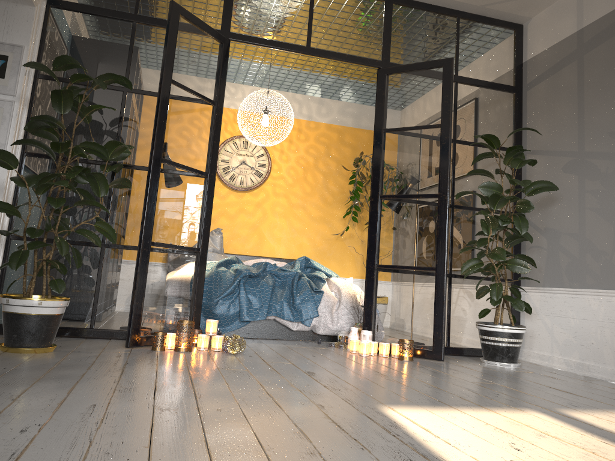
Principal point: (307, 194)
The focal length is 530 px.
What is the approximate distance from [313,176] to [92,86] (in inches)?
157

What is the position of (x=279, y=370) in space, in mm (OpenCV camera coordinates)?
(-153, 969, 2917)

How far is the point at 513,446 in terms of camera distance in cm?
176

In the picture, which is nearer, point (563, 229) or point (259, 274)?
point (563, 229)

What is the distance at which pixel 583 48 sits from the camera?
13.6ft

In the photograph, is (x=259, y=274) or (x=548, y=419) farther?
(x=259, y=274)

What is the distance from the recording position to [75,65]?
3.48m

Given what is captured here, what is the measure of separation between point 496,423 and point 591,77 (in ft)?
9.81

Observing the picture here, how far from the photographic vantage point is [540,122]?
4529mm

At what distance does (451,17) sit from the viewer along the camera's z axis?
187 inches

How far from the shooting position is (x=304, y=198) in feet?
22.7

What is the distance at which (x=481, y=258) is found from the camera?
4301 millimetres

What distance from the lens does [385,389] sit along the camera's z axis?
260 cm

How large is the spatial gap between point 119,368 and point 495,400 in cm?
183

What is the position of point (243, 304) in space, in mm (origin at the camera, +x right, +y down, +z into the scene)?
(-513, 881, 4259)

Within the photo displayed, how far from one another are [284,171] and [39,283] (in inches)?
148

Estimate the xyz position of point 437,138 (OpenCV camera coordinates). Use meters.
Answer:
(1.01, -0.43, 4.12)

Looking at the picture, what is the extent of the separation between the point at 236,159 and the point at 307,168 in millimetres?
950

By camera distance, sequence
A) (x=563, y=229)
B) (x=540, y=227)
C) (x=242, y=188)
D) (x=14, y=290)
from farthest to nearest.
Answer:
(x=242, y=188)
(x=540, y=227)
(x=563, y=229)
(x=14, y=290)

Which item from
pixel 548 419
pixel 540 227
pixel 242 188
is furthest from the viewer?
pixel 242 188

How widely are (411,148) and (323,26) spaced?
4.13 feet

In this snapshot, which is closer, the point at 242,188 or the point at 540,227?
the point at 540,227

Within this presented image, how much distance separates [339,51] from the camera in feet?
14.5
